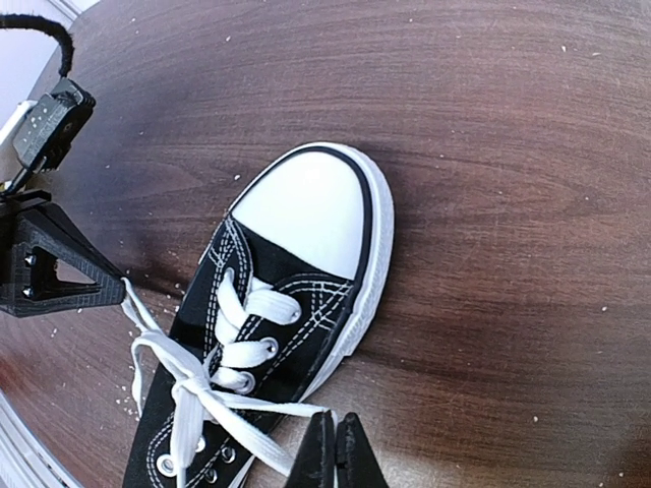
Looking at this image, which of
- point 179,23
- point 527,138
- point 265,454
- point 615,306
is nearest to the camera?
point 265,454

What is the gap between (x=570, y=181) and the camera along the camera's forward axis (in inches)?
5.72

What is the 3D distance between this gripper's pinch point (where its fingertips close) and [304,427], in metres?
0.076

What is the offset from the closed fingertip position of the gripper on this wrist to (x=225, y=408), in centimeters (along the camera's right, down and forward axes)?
(-3.9, 0.5, 1.8)

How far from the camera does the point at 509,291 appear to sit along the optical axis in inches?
5.67

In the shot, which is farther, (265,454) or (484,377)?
(484,377)

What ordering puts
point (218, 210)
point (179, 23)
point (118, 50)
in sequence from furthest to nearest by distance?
point (118, 50) > point (179, 23) > point (218, 210)

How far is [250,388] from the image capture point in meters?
0.123

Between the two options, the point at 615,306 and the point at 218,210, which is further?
the point at 218,210

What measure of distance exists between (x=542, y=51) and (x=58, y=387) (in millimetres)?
458

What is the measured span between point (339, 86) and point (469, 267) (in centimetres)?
13.6

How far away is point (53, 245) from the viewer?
15.0 centimetres

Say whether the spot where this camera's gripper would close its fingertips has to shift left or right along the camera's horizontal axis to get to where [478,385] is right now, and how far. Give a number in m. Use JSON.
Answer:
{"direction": "right", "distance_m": 0.065}

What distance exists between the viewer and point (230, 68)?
0.245m

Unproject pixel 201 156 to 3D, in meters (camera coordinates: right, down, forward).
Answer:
(-0.090, -0.060, 0.225)

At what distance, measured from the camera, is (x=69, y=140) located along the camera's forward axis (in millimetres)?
162

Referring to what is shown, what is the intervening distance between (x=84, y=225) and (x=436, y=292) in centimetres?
29.2

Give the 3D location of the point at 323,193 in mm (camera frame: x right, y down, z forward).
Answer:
(-3, -19, 139)

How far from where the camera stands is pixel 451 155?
0.170 meters

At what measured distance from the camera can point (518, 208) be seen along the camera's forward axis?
0.152 meters

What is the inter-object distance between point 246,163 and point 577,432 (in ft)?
0.779

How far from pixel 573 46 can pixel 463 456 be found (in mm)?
249

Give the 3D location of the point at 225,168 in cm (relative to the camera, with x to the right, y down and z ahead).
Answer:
(-6.8, -4.8, 21.5)

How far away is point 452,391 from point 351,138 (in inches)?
5.64

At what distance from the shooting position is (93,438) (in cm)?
19.7

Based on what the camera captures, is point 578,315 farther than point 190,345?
No

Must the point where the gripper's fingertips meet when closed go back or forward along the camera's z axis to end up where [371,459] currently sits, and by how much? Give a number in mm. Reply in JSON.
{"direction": "back", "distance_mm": 26}
